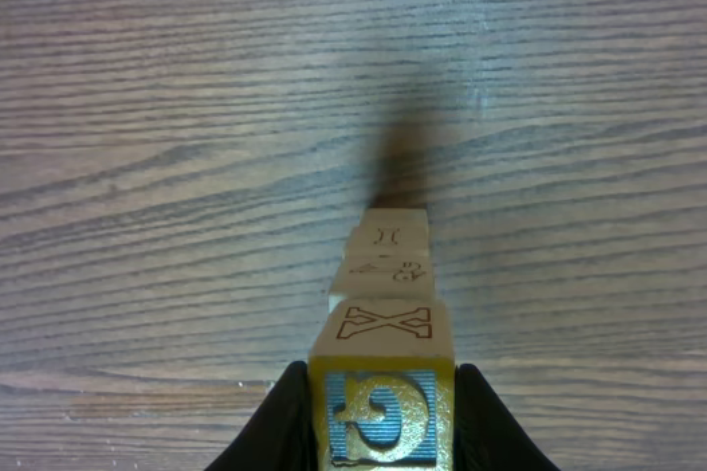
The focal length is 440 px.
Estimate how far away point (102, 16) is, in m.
0.19
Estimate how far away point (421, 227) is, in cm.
17.9
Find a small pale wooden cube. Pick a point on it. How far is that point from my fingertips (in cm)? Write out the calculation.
Where the fingertips would meet: at (397, 387), depth ≈ 9.5 cm
Small pale wooden cube: at (380, 277), depth ≈ 13.3 cm
Forward = object depth - fingertip depth = 13.3 - 9.5 = 3.8 cm
Right of the fingertips ≈ -0.5 cm
Down from the fingertips ≈ -2.0 cm
Straight-line distance = √(forward² + right² + down²) = √(3.8² + (-0.5)² + (-2.0)²) = 4.3 cm
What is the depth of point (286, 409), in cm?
7.1
